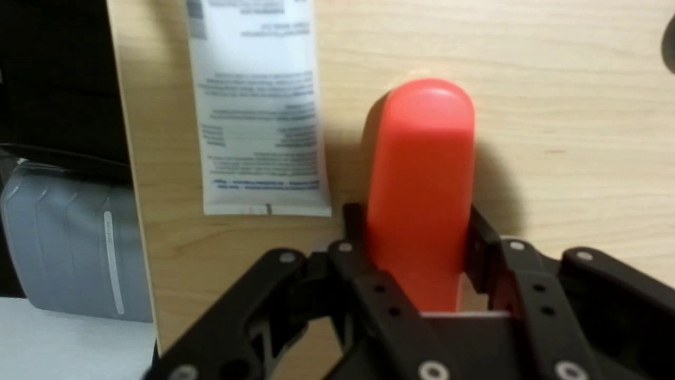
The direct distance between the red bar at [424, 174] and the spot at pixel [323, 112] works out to 4.6 cm.
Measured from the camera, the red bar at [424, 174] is 14.4 cm away.
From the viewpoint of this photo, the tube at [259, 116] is 13.3 cm away.
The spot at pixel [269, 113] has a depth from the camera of 13.3 cm.
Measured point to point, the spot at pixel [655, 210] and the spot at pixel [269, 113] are 16.9 cm apart.
